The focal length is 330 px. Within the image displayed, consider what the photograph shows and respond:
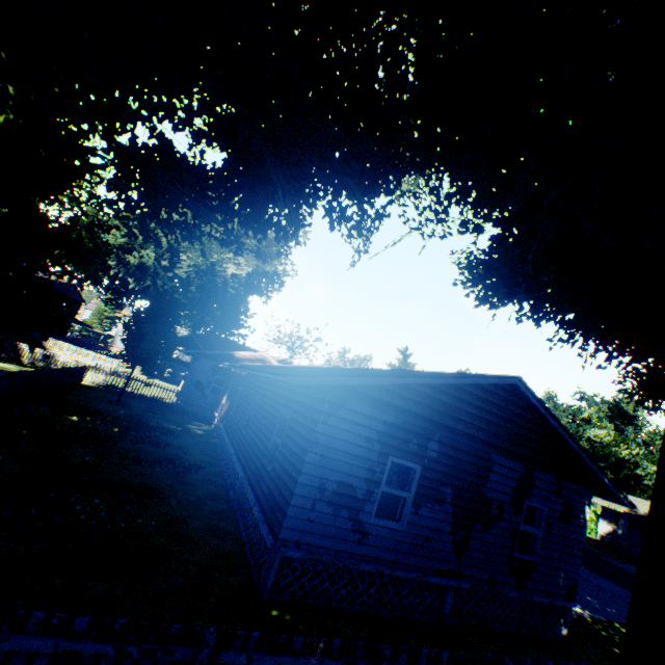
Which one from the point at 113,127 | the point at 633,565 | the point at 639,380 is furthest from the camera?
the point at 633,565

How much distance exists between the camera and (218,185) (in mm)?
9172

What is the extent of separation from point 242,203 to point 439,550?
1079cm

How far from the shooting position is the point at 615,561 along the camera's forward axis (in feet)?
94.7

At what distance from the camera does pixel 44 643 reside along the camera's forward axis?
3283mm

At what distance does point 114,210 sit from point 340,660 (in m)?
45.7

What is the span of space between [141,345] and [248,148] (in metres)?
15.3

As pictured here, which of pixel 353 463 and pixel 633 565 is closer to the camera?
pixel 353 463

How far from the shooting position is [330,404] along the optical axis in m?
7.79

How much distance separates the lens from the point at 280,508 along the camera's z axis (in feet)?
25.1

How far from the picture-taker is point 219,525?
31.5 feet

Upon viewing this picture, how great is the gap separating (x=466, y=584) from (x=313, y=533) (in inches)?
185

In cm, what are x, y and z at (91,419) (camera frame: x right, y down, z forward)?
(-1112, 401, 1538)

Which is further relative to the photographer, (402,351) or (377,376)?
(402,351)

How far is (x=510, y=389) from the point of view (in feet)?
33.0

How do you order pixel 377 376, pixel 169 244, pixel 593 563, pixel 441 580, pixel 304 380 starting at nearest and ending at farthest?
pixel 169 244, pixel 304 380, pixel 377 376, pixel 441 580, pixel 593 563

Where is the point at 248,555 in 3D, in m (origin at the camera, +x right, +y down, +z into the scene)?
(-2.11, 5.62, 8.38)

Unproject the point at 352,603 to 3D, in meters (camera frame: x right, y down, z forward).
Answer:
(0.49, 6.54, 8.04)

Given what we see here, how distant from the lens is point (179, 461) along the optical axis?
13.9 metres

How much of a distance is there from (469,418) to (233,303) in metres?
36.7

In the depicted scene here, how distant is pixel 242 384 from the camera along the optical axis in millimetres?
19297

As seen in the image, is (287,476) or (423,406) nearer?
(287,476)

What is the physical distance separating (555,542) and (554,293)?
838 centimetres
